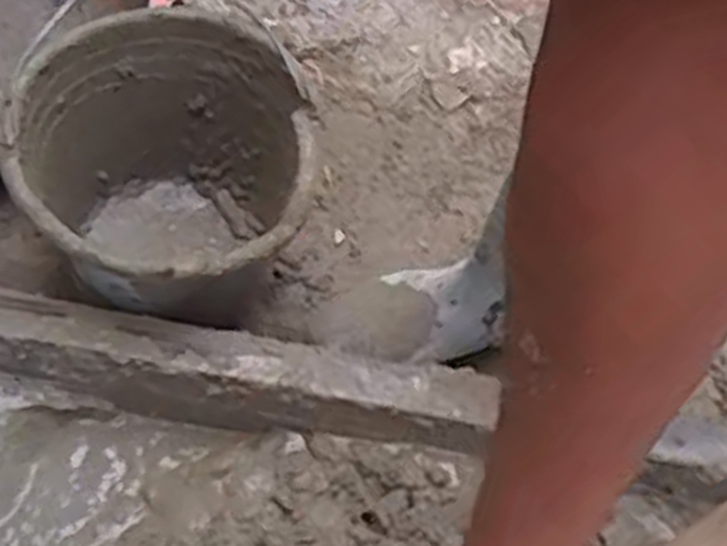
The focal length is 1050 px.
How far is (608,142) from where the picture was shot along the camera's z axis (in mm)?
351

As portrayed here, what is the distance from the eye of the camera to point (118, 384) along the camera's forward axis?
2.870 feet

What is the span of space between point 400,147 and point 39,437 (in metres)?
0.53

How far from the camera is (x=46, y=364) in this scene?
2.843ft

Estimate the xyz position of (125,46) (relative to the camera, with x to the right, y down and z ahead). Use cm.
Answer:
(-22.9, -21.8, 97.8)

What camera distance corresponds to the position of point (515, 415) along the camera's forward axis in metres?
0.41

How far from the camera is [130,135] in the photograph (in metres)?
1.04

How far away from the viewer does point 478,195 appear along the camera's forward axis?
1170 mm

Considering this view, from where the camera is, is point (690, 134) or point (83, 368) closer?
point (690, 134)

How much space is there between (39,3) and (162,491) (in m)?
0.66

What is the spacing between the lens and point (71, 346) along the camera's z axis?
0.85m

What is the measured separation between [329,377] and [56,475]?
24.8 centimetres

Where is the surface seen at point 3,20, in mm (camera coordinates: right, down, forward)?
(-427, -299, 1188)

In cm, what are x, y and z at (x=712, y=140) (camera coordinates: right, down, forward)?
(11.1, -4.3, 34.8)

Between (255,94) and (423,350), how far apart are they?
28.8 centimetres

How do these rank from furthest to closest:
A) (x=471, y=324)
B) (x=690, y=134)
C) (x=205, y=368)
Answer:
1. (x=471, y=324)
2. (x=205, y=368)
3. (x=690, y=134)

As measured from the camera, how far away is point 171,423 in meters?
0.92

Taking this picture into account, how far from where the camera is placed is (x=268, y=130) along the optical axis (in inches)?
39.38

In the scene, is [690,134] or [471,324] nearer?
[690,134]

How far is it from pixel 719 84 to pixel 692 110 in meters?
0.01

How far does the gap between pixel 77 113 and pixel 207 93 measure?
0.13m

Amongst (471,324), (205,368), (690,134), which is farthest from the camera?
(471,324)

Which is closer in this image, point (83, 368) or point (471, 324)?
point (83, 368)
